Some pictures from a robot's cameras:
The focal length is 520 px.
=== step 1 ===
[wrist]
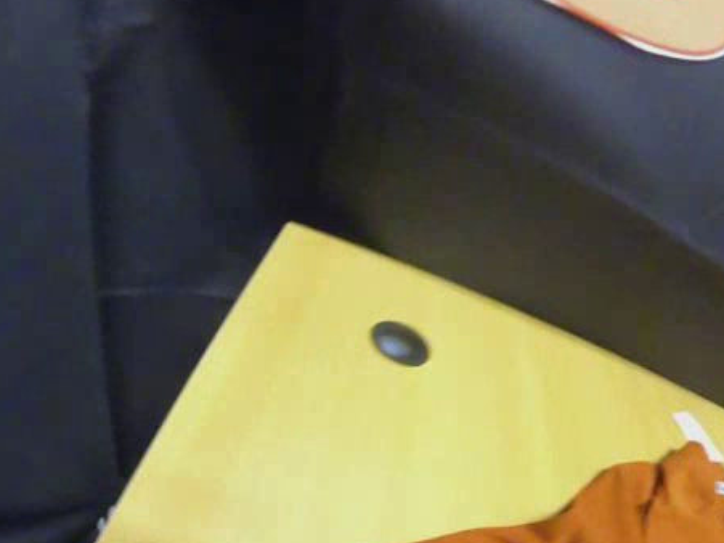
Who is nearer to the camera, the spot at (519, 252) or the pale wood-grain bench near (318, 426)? The pale wood-grain bench near (318, 426).
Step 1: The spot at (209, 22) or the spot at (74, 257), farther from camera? Looks like the spot at (74, 257).
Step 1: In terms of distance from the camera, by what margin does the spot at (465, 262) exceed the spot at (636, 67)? Roughly 16.4 cm.
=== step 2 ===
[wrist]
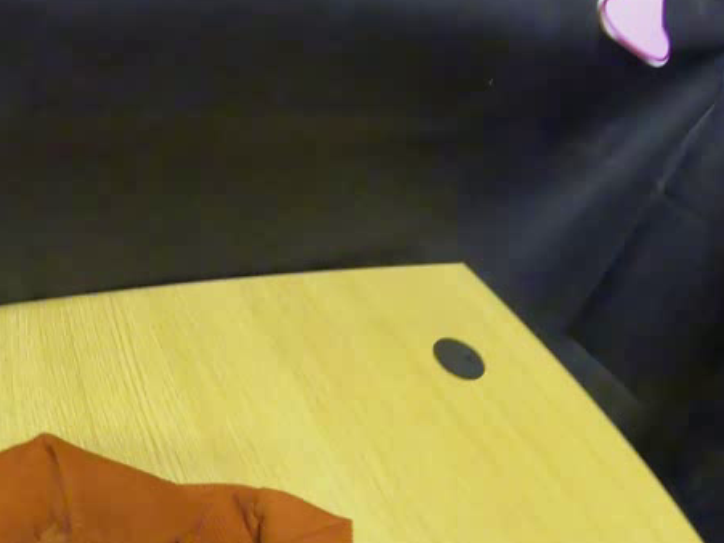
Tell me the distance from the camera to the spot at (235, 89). Depth: 29.7 cm.
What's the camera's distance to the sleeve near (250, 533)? Approximately 23.6 cm.
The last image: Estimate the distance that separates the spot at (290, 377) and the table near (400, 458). 10.7 cm
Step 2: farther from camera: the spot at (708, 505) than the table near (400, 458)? Yep
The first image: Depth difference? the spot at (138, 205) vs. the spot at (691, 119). Around 10.6 cm, I think.
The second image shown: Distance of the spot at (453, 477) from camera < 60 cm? Yep
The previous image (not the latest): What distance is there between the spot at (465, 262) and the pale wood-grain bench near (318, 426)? Around 26.9 cm.
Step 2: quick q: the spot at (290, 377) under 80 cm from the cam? Yep
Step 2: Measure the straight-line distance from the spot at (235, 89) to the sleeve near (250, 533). Estimated: 29.7 cm.
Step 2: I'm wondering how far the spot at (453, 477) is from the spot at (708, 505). My estimate is 69.8 cm.
